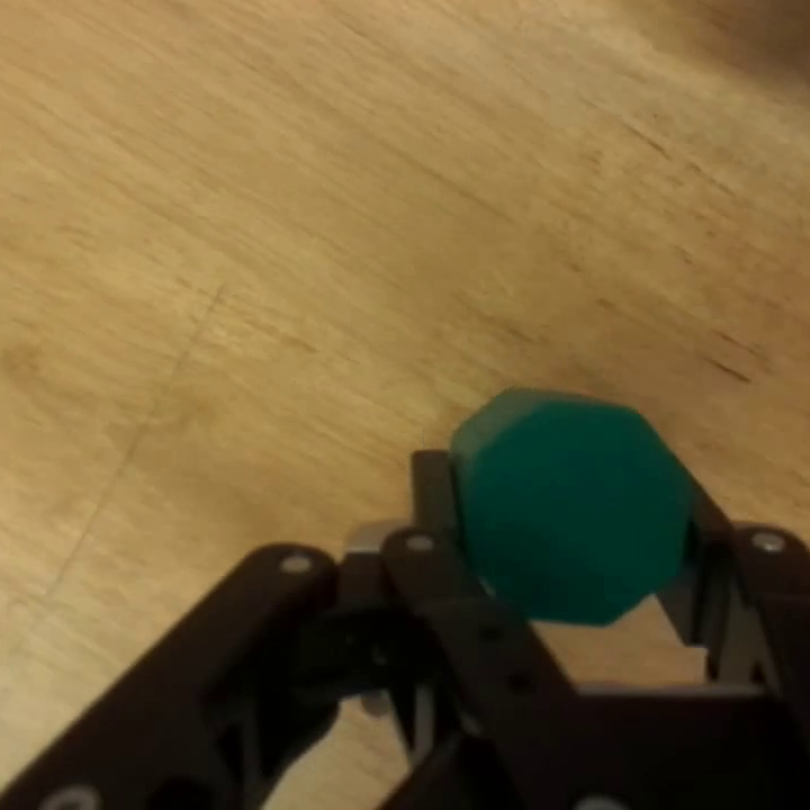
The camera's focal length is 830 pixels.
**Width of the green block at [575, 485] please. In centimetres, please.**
3.9

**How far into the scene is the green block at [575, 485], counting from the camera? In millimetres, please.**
136

